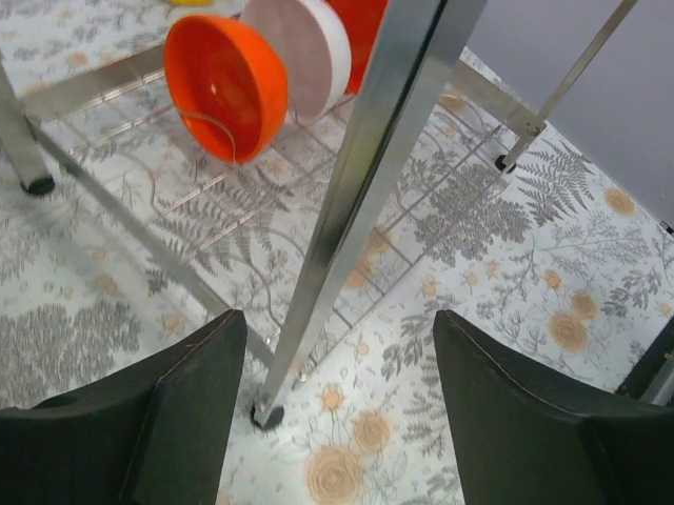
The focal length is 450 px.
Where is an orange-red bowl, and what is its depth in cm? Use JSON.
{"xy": [226, 76], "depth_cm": 37.5}
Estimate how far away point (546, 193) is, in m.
0.52
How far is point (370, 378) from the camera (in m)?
0.36
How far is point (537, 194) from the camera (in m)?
0.52
